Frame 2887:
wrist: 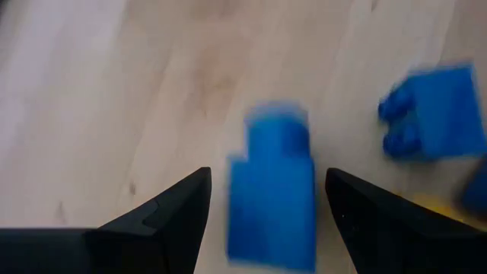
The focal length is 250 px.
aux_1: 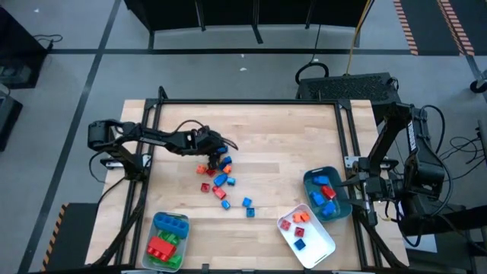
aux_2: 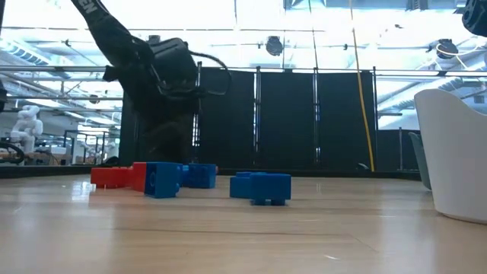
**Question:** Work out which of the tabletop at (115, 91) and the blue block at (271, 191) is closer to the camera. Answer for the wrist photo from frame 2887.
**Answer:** blue block

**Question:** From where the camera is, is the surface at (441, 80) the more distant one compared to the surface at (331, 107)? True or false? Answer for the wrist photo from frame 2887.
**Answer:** False

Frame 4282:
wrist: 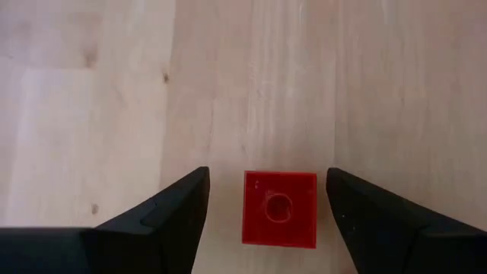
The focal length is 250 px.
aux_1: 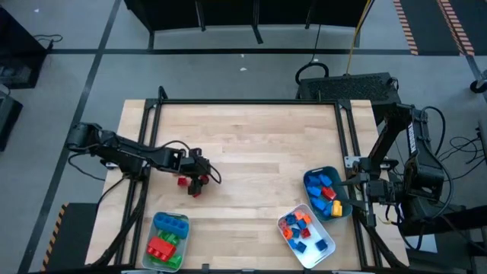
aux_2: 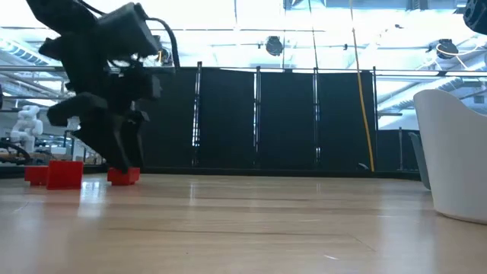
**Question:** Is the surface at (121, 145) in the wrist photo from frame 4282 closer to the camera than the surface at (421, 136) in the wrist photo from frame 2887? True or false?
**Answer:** False

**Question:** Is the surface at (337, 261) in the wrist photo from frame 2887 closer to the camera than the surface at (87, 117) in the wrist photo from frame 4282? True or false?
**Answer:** True

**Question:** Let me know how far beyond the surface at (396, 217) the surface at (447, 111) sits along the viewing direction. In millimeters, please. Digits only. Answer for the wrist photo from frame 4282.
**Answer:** 60

